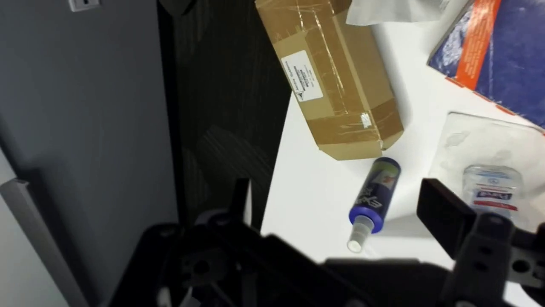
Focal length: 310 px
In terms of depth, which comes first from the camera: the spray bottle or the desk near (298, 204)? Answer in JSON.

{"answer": "spray bottle"}

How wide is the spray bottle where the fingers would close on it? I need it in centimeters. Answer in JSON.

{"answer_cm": 4.8}

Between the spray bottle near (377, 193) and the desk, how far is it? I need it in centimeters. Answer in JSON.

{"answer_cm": 27.8}

